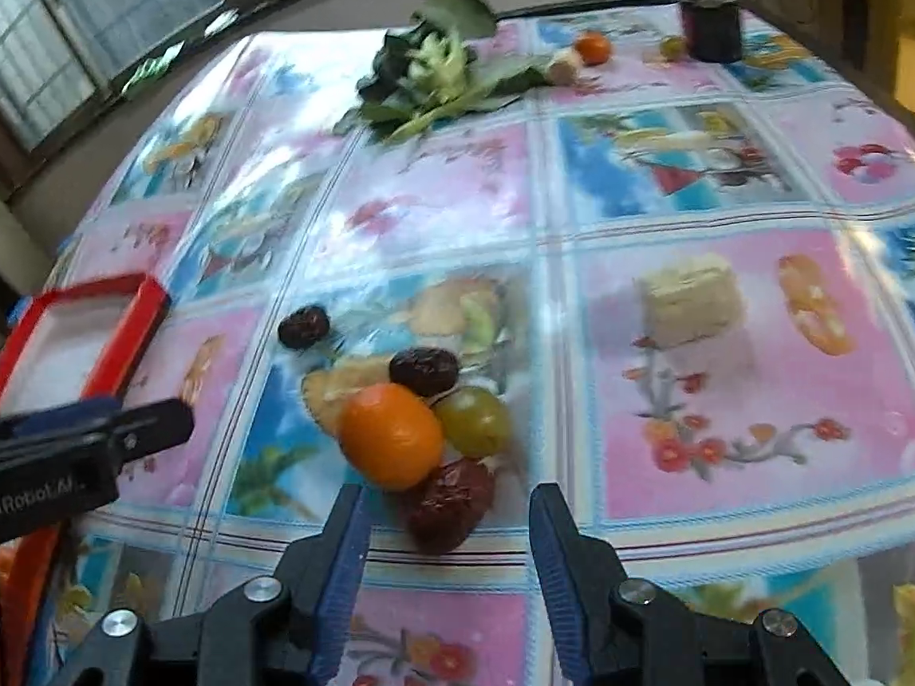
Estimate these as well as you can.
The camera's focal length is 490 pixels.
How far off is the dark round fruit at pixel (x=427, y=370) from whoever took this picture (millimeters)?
Roughly 184 mm.
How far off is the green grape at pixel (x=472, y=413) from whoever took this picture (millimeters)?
Roughly 160 mm.
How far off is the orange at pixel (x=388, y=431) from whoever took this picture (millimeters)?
Roughly 151 mm.
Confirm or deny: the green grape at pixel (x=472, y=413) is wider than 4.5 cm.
No.
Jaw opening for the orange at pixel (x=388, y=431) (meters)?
Roughly 0.036 m.
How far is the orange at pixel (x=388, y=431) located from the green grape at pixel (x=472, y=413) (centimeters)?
Roughly 2.8 cm.
